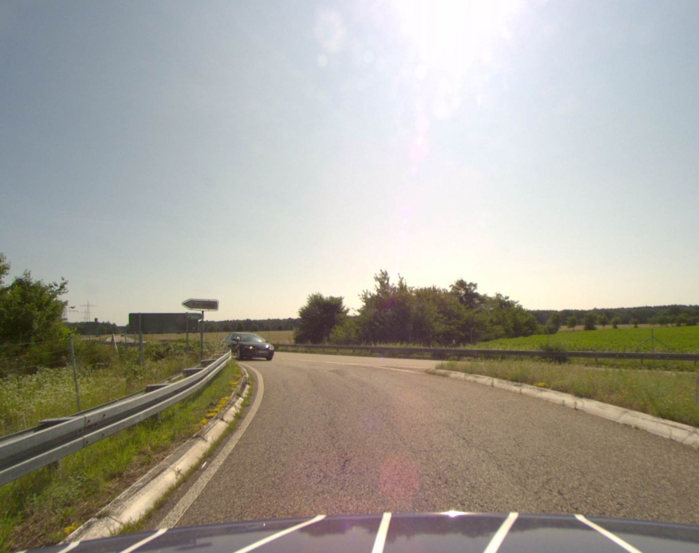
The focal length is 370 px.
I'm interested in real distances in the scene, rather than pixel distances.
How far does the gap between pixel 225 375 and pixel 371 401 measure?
4.89m

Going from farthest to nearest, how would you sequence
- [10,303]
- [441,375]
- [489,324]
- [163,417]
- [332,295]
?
[332,295], [489,324], [10,303], [441,375], [163,417]

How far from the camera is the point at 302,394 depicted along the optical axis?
8.97 m

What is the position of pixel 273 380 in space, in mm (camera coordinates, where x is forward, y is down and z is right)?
(11443, 3193, -2251)

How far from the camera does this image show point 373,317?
38240 millimetres

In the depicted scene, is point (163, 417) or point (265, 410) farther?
point (265, 410)

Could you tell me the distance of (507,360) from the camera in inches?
813

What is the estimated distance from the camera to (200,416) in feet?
21.0

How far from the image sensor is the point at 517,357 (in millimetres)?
20742

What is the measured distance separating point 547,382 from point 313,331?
41.4m

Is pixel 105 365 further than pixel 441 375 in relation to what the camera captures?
Yes

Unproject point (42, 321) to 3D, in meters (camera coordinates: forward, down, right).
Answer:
(18.36, 2.13, -13.71)

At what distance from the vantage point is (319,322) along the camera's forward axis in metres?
47.5

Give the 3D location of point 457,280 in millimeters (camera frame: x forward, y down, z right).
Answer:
(48461, 522, 14561)

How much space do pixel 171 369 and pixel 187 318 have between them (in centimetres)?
244

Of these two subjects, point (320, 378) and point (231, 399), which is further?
point (320, 378)

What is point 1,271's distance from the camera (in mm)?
18896

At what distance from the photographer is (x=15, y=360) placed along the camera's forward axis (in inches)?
663

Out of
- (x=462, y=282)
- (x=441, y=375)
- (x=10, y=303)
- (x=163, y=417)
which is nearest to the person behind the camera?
(x=163, y=417)

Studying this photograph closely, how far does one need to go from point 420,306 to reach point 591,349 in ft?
53.2

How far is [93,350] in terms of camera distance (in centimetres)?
1772

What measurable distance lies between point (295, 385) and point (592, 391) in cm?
726

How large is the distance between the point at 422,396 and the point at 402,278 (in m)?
33.2
